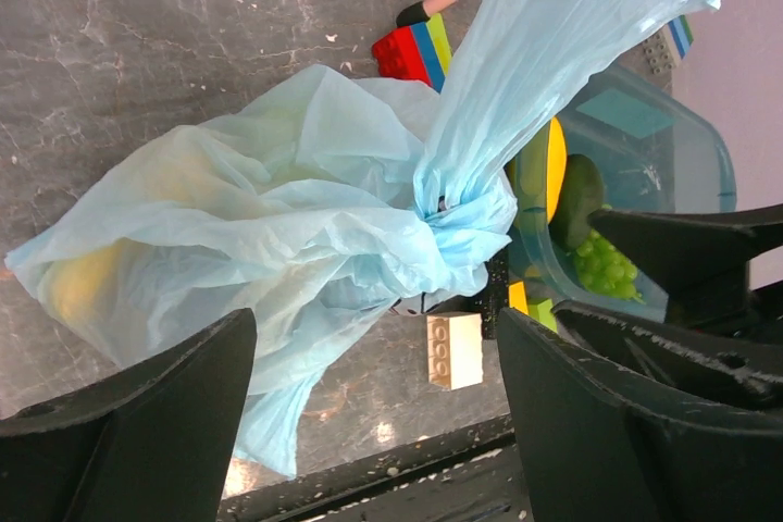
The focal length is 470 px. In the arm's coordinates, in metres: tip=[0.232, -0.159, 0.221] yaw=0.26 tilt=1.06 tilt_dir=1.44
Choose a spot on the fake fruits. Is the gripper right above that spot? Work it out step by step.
Fake fruits: at (87, 287)
Going straight down, the gripper lands at: (276, 311)
Offset right in the image ≈ -0.072 m
Offset up in the image ≈ 0.012 m
Image right, in the arm's axes = (cos(yaw), sin(yaw)) = (cos(0.26), sin(0.26)) = (0.966, 0.257)
Image up, in the arm's axes = (-sin(yaw), cos(yaw)) = (-0.257, 0.966)
Move = offset right * image right + offset up * image up = -0.072 * (0.966, 0.257) + 0.012 * (-0.257, 0.966) = (-0.073, -0.007) m
New position = tip + move = (0.232, -0.159) + (-0.073, -0.007) = (0.159, -0.166) m
Length of the move = sqrt((-0.073)^2 + (-0.007)^2) = 0.073 m
Lined up (within 0.02 m)? 0.073 >= 0.02, so no
